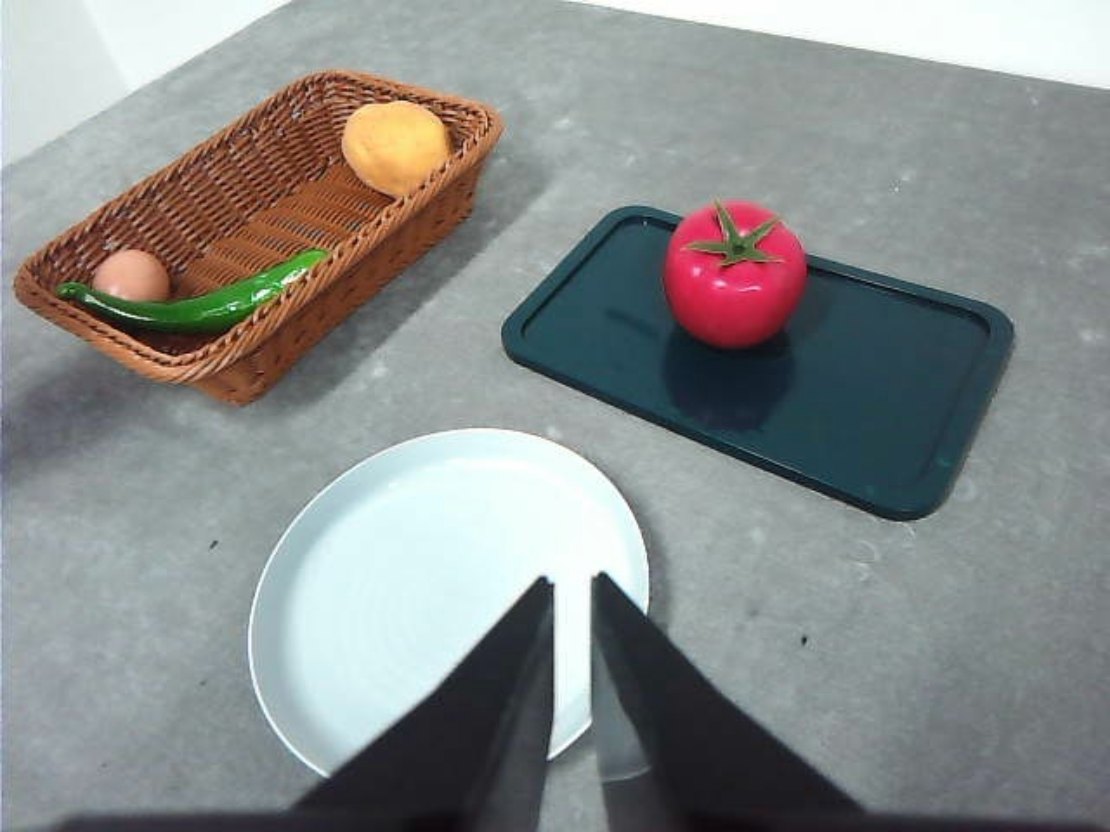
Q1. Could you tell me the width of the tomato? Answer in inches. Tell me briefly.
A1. Probably around 3.0 in.

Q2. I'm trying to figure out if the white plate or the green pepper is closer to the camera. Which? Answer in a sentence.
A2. The white plate is closer to the camera.

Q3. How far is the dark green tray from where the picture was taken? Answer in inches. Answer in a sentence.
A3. It's roughly 16.7 in from the lens.

